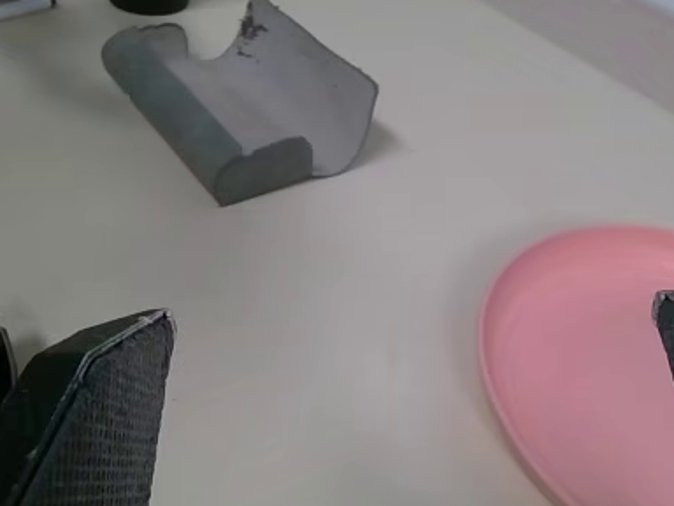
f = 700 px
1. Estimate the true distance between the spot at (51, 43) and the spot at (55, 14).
4.5 cm.
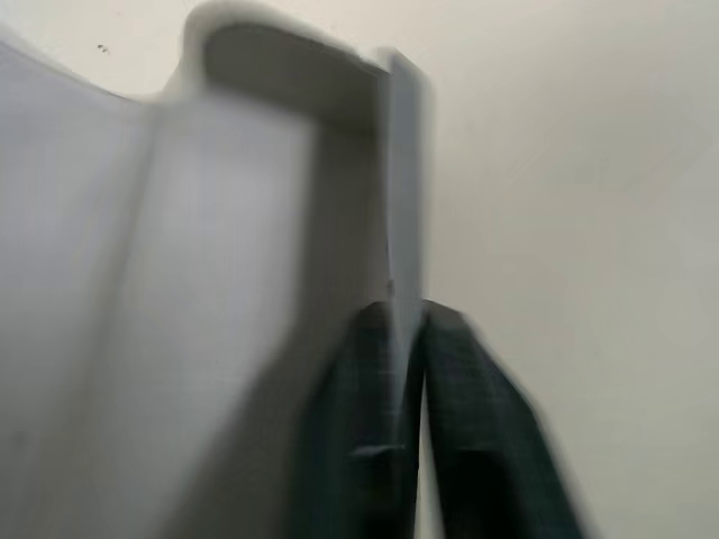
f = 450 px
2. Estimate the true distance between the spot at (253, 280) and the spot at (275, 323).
1.2 cm.
